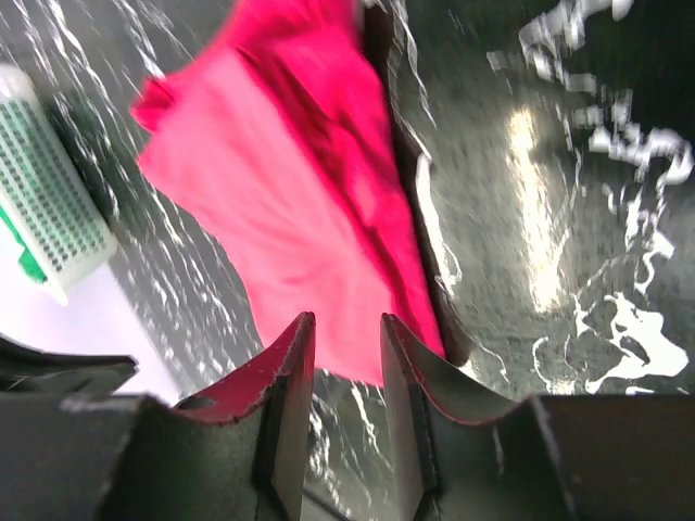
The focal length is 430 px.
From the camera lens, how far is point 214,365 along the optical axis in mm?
622

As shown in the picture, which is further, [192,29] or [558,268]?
[192,29]

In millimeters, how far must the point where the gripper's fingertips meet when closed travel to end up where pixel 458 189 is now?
88

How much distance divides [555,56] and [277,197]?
0.153m

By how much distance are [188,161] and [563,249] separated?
227 millimetres

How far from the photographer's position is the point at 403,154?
20.7 cm

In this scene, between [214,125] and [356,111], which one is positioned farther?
[214,125]

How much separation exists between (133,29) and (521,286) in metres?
0.341

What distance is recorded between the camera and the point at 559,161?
0.159m

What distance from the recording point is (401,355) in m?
0.104

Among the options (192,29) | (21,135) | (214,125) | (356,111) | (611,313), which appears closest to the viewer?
(611,313)

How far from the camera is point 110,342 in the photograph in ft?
2.846

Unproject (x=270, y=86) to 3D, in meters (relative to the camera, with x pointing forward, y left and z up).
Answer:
(0.196, 0.037, 0.083)

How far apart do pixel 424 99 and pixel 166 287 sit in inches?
20.28

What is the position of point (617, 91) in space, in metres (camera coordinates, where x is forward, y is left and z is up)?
(0.137, -0.086, 0.056)

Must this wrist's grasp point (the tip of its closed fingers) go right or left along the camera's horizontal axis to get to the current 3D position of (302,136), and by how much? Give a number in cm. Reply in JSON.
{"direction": "left", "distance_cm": 2.2}

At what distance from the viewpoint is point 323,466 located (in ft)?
1.670

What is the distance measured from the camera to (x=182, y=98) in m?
0.242

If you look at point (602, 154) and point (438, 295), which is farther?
point (438, 295)

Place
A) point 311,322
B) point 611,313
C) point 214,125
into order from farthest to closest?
point 214,125 → point 611,313 → point 311,322

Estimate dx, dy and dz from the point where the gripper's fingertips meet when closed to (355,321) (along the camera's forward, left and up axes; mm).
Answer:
(118, -4, -16)

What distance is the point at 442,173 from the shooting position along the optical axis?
19.7 centimetres

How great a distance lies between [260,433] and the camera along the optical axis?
2.48 inches

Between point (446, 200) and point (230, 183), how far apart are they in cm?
13.7

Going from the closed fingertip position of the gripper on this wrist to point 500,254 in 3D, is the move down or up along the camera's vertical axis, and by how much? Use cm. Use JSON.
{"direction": "up", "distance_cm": 2.4}

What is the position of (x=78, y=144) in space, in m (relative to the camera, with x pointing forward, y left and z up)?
(0.560, 0.363, 0.160)

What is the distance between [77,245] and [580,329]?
0.647 metres
